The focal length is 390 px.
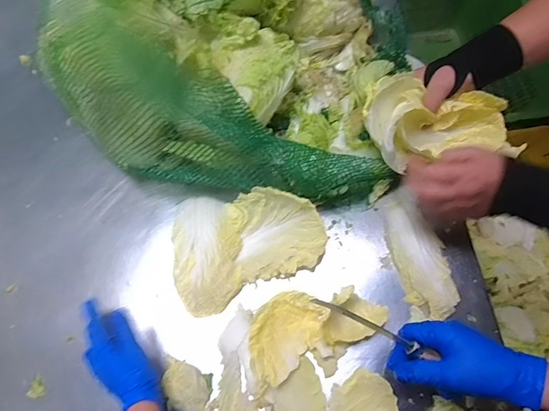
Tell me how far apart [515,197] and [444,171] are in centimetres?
12.0

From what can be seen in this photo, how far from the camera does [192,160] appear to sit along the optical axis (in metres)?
0.572

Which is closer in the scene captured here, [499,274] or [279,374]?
[279,374]

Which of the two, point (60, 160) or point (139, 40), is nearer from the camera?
point (139, 40)

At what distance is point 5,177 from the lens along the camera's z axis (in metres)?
0.683

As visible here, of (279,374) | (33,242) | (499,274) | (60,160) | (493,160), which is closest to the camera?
(493,160)

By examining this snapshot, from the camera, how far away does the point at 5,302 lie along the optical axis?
1.934ft

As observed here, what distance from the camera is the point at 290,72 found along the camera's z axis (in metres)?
0.614

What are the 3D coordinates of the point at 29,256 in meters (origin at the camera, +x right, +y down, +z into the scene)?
(-0.384, 0.080, 0.613)

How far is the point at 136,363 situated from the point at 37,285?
0.227 meters

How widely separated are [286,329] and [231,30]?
0.449 meters

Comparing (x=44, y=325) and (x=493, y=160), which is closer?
(x=493, y=160)

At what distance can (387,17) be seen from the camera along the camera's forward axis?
647mm

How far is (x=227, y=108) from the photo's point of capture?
1.785 ft

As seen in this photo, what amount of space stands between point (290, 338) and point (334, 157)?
261 millimetres

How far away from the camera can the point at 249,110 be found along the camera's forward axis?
0.565 m

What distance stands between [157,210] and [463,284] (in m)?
0.478

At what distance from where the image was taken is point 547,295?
888mm

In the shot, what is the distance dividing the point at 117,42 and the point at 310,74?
13.49 inches

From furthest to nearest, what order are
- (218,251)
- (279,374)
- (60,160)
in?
(60,160)
(218,251)
(279,374)

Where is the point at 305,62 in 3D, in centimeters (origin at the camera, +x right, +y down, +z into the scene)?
(5.6, -25.7, 70.2)

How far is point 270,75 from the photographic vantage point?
1.938 feet

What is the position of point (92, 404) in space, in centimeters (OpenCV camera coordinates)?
(-24.9, 27.3, 53.4)
